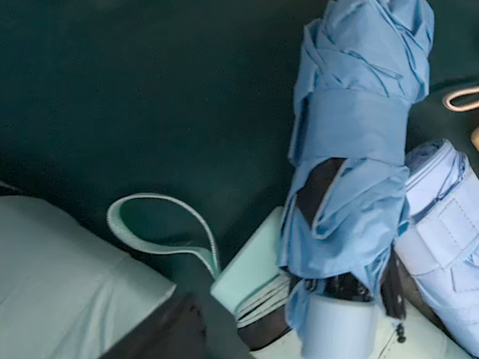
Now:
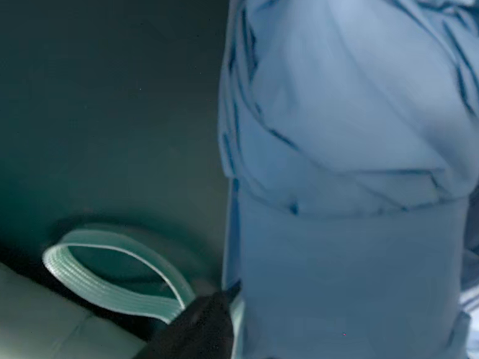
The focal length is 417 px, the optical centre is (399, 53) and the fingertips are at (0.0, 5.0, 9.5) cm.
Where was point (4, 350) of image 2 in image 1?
[87, 253]
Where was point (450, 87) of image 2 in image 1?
[404, 57]
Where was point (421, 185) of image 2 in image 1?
[395, 84]
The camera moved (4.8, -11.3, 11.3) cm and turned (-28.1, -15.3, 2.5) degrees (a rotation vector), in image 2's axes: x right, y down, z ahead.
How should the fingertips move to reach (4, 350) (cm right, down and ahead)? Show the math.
Same point in image 1: (87, 253)
Lens distortion: small
Corrected for the turn = (87, 253) rotated by (28.1, 15.3, -2.5) degrees = (258, 32)
Disparity in y = 32 - 350 = -318 px
Pixels from centre = 32 - 53 = -21 px
Depth = (focal length × move down - pixels from centre × move ahead) / disparity = (417 × (-11.3) - (-21) × 11.3) / (-318) = (-4712.1 - (-237.3)) / (-318) = -4474.8 / (-318) = 14.1 cm
Right of the camera ≈ -13.5 cm
Down from the camera ≈ 9.4 cm
Offset = (right, down, depth) - fingertips = (-13.5, 9.4, 14.1) - (0.0, 5.0, 9.5) = (-13.5, 4.4, 4.6) cm
Between the fingers? no
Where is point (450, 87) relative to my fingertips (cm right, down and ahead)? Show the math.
Same point in image 1: (404, 57)
Lens distortion: small
Corrected for the turn = (404, 57) rotated by (28.1, 15.3, -2.5) degrees = (524, -174)
Disparity in y = -174 - 87 = -261 px
Pixels from centre = -174 - 53 = -227 px
Depth = (focal length × move down - pixels from centre × move ahead) / disparity = (417 × (-11.3) - (-227) × 11.3) / (-261) = (-4712.1 - (-2565.1)) / (-261) = -2147 / (-261) = 8.2 cm
Right of the camera = (x - centre x) × depth / focal length = (450 - 399) × 8.2 / 417 = 1.0 cm
Down from the camera = (y - centre y) × depth / focal length = (87 - 53) × 8.2 / 417 = 0.7 cm
Offset = (right, down, depth) - fingertips = (1.0, 0.7, 8.2) - (0.0, 5.0, 9.5) = (1.0, -4.3, -1.3) cm
Between the fingers? no
